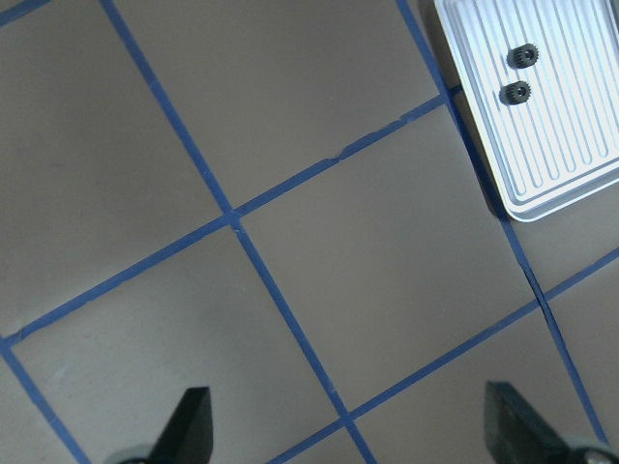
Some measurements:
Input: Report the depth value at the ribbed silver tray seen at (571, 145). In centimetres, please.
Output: 46.3
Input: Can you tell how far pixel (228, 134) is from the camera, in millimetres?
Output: 415
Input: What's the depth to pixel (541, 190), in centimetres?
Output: 46.4
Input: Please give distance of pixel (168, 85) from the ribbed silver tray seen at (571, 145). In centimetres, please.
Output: 40.2
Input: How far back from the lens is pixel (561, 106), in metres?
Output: 0.456
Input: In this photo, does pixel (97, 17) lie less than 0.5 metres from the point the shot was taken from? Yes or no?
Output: yes
